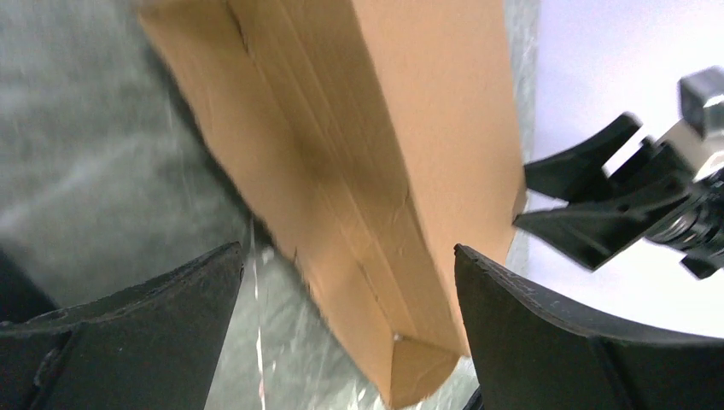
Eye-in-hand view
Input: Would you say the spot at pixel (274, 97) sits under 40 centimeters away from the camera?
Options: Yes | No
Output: Yes
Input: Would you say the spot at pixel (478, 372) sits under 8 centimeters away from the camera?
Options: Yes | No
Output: No
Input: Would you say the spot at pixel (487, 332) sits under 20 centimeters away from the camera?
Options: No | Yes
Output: Yes
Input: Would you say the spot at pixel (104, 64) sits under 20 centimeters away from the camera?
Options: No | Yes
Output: Yes
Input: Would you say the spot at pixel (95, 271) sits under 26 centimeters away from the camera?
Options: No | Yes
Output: Yes
